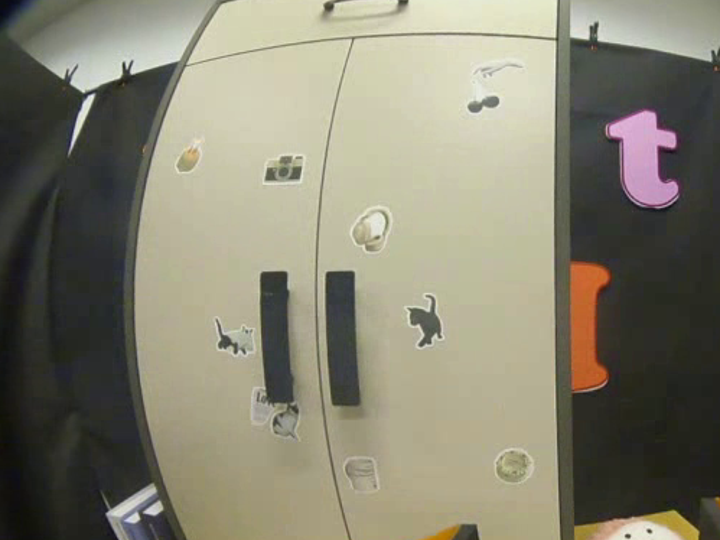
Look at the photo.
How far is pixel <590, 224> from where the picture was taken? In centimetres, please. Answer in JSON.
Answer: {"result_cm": 101.0}
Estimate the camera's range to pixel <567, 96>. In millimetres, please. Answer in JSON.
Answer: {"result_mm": 478}
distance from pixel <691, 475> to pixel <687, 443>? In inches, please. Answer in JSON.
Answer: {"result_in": 4.7}
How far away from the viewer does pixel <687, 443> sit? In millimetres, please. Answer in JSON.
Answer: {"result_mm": 901}
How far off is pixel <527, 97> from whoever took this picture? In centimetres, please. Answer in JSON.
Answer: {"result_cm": 49.1}
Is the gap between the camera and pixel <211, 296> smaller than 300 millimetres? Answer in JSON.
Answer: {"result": false}
